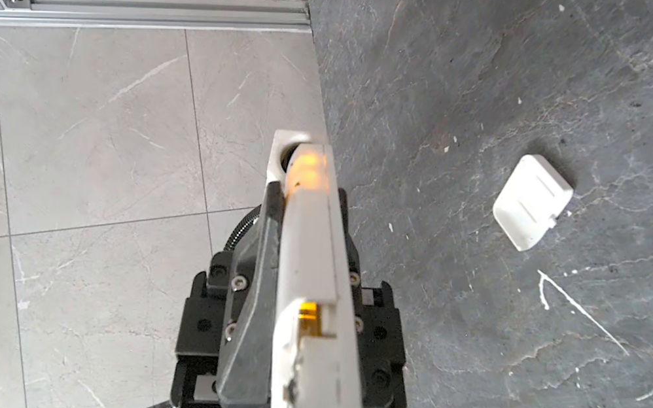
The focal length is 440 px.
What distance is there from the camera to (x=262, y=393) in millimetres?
162

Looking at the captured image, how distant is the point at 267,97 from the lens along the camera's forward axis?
2.303 ft

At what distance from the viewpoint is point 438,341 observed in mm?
428

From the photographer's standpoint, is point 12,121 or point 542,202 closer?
point 542,202

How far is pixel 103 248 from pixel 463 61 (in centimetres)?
50.7

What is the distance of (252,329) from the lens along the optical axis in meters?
0.153

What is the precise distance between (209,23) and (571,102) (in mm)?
561

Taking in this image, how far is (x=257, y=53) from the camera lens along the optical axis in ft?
2.315

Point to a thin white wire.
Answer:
[580,311]

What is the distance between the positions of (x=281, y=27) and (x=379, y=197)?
35.4 centimetres

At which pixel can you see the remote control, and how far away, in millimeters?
(312, 295), 93 millimeters

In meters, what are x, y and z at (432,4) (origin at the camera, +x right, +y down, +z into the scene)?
(0.091, -0.162, 0.386)

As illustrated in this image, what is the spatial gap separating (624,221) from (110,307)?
587 mm

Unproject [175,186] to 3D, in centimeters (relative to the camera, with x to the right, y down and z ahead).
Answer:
(-22.2, -2.3, 63.8)

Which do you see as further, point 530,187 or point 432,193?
point 432,193

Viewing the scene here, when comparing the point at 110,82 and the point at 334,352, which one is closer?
the point at 334,352

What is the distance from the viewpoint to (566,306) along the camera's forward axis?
28.8 cm

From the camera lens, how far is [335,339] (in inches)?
3.37

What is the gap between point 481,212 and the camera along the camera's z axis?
355 millimetres
